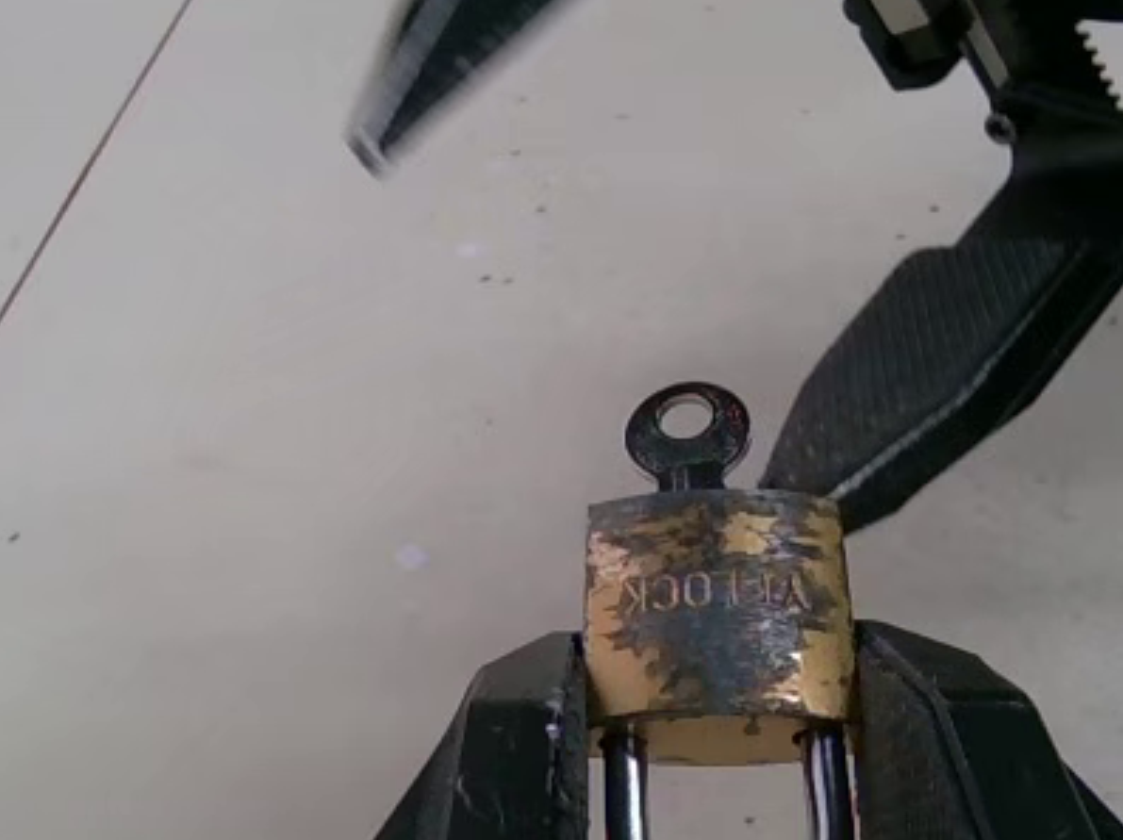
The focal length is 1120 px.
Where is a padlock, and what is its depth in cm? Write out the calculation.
Location: (719, 643)
Endpoints: (586, 673), (852, 673)
Apparent size = 852 - 586 = 266 px
Physical size: about 2.3 cm
Depth = focal length * physical size / apparent size = 1120 * 2.3 / 266 = 9.7 cm
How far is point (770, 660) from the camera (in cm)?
9.2
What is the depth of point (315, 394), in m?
0.220
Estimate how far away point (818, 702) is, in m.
0.092
